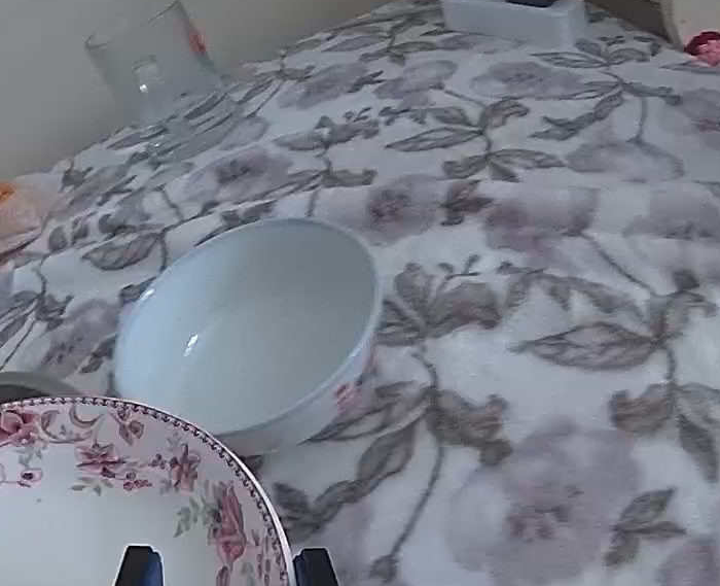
**camera-to-pixel (306,355) minus camera-to-pixel (442,519)?**
Estimated 4.6 cm.

**camera-to-pixel (515,147) minus camera-to-pixel (590,539)?**
Estimated 16.4 cm.

**camera-to-pixel (119,82) minus camera-to-pixel (431,341)?**
Estimated 15.3 cm.

**What distance separates pixel (344,303) from the camera?**
The depth is 26.3 cm.

